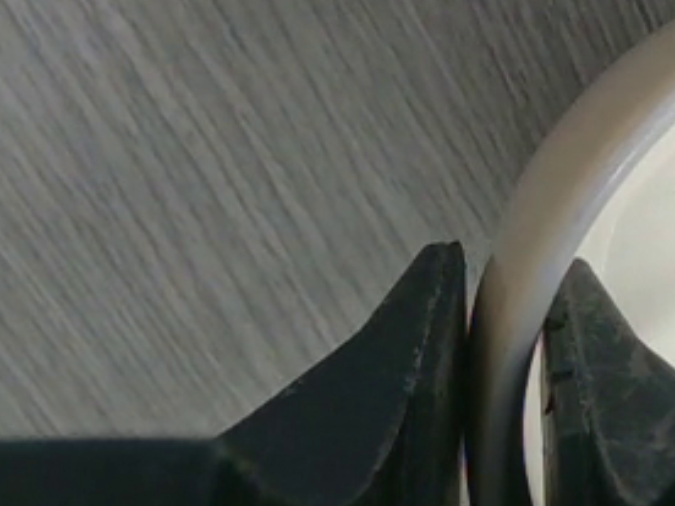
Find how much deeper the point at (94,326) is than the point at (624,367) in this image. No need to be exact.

It's 0.11 meters farther away.

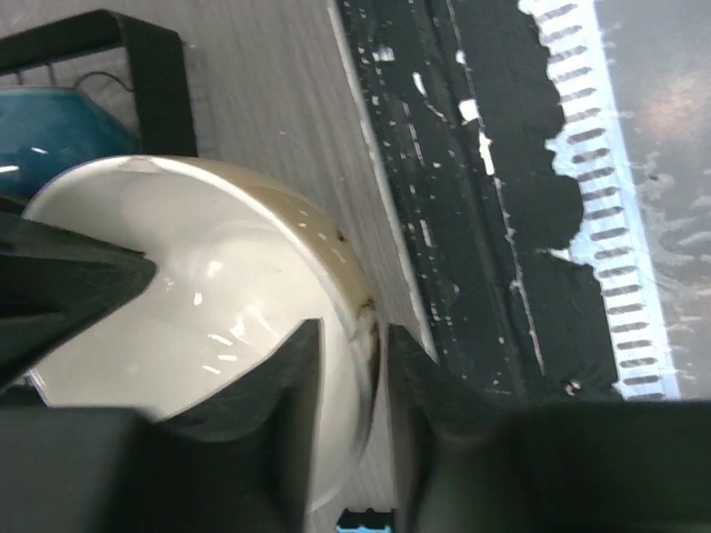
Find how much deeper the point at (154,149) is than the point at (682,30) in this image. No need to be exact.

It's 0.06 meters farther away.

